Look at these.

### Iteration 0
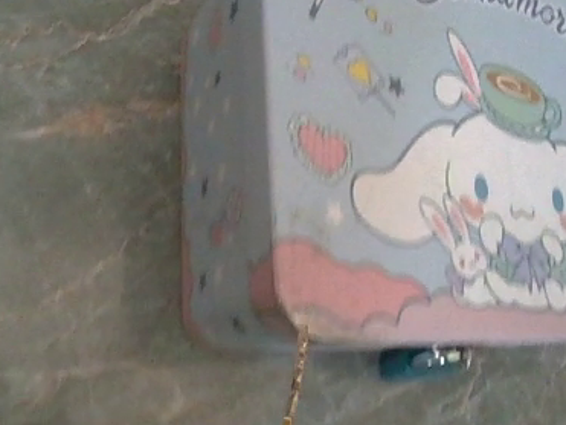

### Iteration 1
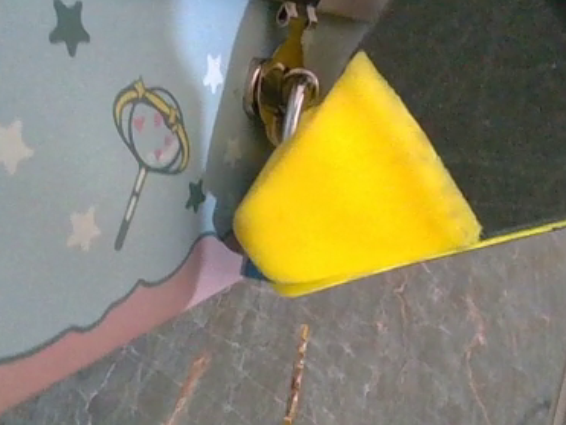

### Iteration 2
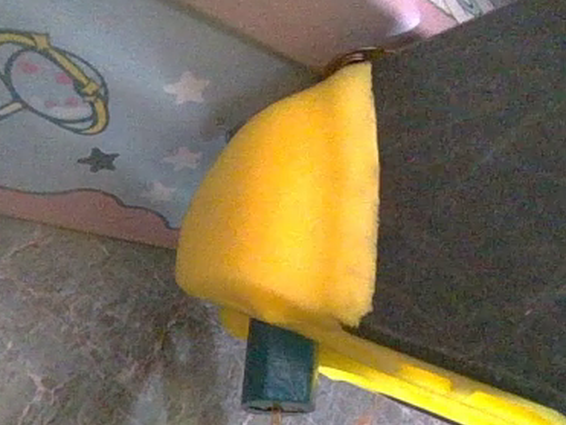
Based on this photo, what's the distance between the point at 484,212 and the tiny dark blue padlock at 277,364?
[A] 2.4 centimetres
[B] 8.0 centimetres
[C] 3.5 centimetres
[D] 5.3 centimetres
[C]
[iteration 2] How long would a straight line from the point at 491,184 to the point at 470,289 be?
1.2 centimetres.
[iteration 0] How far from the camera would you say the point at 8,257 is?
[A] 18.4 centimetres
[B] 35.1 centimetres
[A]
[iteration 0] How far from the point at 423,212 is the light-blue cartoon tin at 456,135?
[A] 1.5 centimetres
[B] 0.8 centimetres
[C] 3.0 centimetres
[C]
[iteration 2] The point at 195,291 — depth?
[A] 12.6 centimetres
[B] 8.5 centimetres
[B]
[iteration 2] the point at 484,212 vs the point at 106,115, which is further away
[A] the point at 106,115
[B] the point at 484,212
[A]
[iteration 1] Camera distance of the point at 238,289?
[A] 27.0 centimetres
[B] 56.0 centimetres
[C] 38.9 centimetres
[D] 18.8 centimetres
[A]
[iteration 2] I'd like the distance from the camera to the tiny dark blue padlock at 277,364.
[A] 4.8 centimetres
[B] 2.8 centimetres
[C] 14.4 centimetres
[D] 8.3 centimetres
[D]
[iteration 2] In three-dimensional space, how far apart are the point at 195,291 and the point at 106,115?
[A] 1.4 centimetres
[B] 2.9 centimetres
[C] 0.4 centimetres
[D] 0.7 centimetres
[B]
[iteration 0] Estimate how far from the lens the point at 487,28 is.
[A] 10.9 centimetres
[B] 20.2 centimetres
[B]
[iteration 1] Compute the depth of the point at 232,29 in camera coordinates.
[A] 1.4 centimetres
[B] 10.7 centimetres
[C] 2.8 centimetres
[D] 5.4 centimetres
[B]
